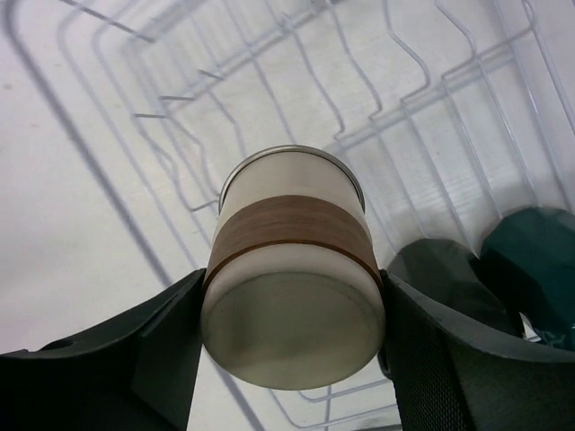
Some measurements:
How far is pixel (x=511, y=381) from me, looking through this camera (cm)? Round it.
5 cm

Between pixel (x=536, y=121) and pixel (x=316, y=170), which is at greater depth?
Pixel (x=536, y=121)

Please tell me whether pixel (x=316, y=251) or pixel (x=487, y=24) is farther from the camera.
Pixel (x=487, y=24)

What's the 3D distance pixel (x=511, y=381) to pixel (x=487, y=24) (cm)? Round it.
30 cm

